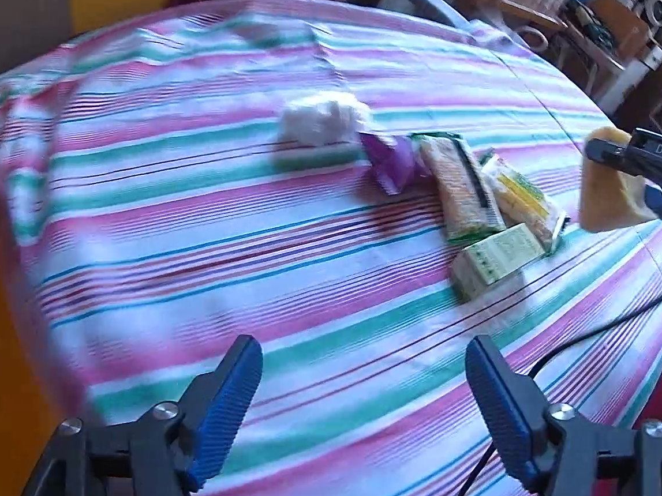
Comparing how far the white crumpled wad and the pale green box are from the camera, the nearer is the pale green box.
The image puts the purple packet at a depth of 25.8 cm.
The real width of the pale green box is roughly 3.1 cm.
